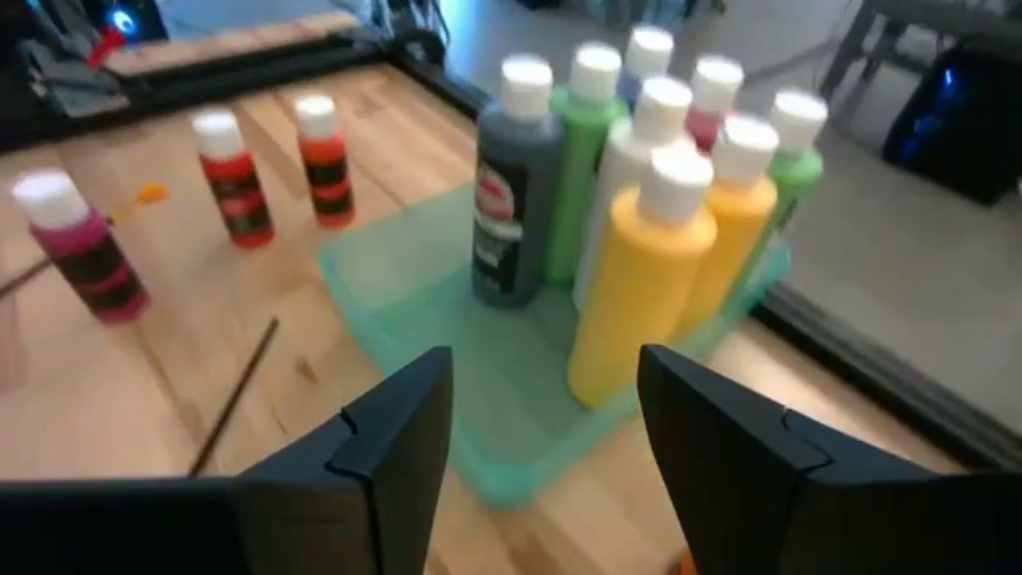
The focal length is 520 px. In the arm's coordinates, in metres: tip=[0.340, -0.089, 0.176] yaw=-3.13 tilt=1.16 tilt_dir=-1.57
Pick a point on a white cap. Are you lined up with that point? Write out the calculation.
White cap: at (48, 197)
Where the gripper would land, going straight down: below the image
Gap right in the image: about -0.257 m
Gap up in the image: about 0.164 m
Image right, in the arm's axes = (cos(yaw), sin(yaw)) = (cos(-3.13), sin(-3.13)) = (-1.000, -0.012)
Image up, in the arm's axes = (-sin(yaw), cos(yaw)) = (0.012, -1.000)
Move = gap right * image right + gap up * image up = -0.257 * (-1.000, -0.012) + 0.164 * (0.012, -1.000) = (0.259, -0.161) m
Goal = tip + move = (0.340, -0.089) + (0.259, -0.161) = (0.599, -0.250) m
Distance to move = sqrt(0.259^2 + (-0.161)^2) = 0.305 m
Lined up (within 0.02 m)? 0.305 >= 0.02, so no
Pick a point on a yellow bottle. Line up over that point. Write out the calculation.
Yellow bottle: at (661, 229)
Where the gripper would land, going straight down: below the image
Gap right in the image: about 0.057 m
Gap up in the image: about 0.114 m
Image right, in the arm's axes = (cos(yaw), sin(yaw)) = (cos(-3.13), sin(-3.13)) = (-1.000, -0.012)
Image up, in the arm's axes = (-sin(yaw), cos(yaw)) = (0.012, -1.000)
Move = gap right * image right + gap up * image up = 0.057 * (-1.000, -0.012) + 0.114 * (0.012, -1.000) = (-0.056, -0.115) m
Goal = tip + move = (0.340, -0.089) + (-0.056, -0.115) = (0.284, -0.204) m
Distance to move = sqrt((-0.056)^2 + (-0.115)^2) = 0.128 m
Lined up before moving (within 0.02 m)? 0.128 >= 0.02, so no
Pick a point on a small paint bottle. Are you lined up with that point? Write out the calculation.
Small paint bottle: at (69, 229)
Where the gripper would land, going straight down: below the image
Gap right in the image: about -0.256 m
Gap up in the image: about 0.162 m
Image right, in the arm's axes = (cos(yaw), sin(yaw)) = (cos(-3.13), sin(-3.13)) = (-1.000, -0.012)
Image up, in the arm's axes = (-sin(yaw), cos(yaw)) = (0.012, -1.000)
Move = gap right * image right + gap up * image up = -0.256 * (-1.000, -0.012) + 0.162 * (0.012, -1.000) = (0.258, -0.159) m
Goal = tip + move = (0.340, -0.089) + (0.258, -0.159) = (0.598, -0.248) m
Distance to move = sqrt(0.258^2 + (-0.159)^2) = 0.303 m
Lined up (within 0.02 m)? 0.303 >= 0.02, so no
